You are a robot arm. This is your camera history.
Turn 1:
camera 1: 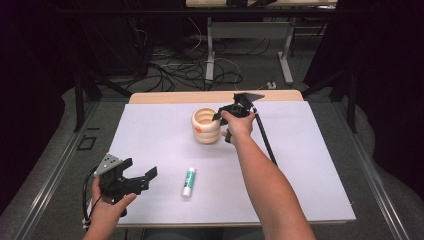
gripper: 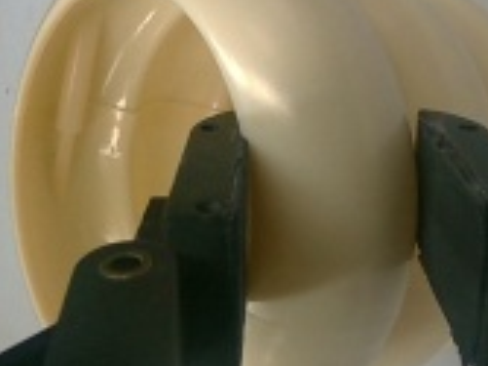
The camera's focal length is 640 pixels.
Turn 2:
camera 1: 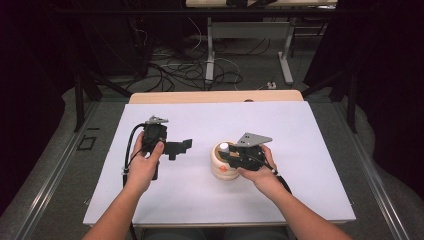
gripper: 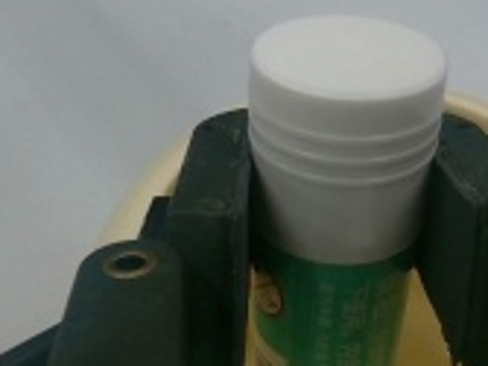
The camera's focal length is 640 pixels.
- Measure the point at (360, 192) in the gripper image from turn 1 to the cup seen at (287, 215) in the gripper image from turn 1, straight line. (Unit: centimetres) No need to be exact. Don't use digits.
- one centimetre
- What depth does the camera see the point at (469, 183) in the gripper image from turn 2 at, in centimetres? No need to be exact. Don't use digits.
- eight centimetres
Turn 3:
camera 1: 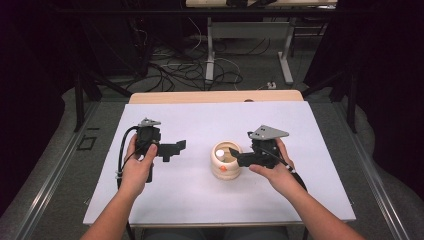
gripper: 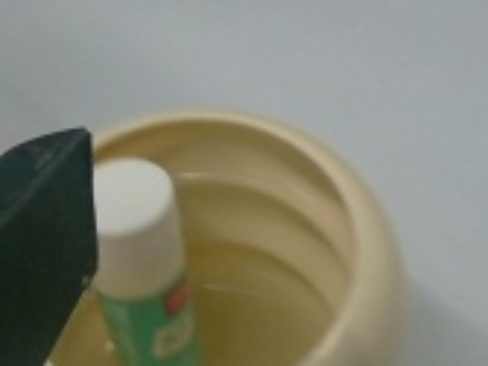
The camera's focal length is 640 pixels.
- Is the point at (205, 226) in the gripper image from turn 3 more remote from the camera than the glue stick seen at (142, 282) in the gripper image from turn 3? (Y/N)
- Y
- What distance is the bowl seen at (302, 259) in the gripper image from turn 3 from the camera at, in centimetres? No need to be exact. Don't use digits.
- nineteen centimetres
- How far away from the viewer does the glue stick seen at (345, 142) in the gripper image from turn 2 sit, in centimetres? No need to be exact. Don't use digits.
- eight centimetres
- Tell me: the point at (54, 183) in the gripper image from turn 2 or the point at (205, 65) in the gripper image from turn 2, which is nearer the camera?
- the point at (54, 183) in the gripper image from turn 2
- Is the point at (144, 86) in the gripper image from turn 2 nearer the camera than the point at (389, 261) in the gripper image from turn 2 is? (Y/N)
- N
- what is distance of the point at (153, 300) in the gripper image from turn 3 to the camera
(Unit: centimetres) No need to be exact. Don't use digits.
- sixteen centimetres
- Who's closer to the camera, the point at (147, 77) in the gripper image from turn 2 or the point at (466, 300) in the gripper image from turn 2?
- the point at (466, 300) in the gripper image from turn 2
